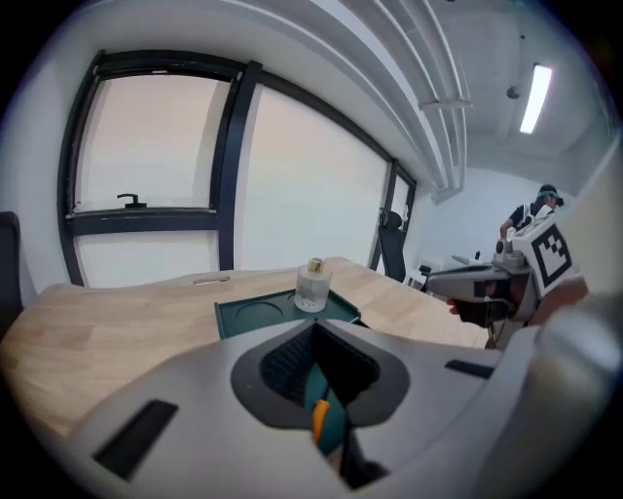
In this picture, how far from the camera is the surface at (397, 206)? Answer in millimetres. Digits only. 1879
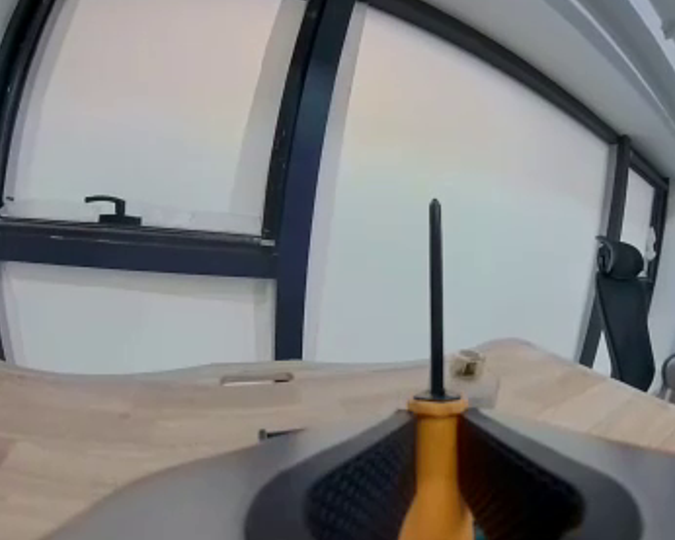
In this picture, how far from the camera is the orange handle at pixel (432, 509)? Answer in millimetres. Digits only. 90
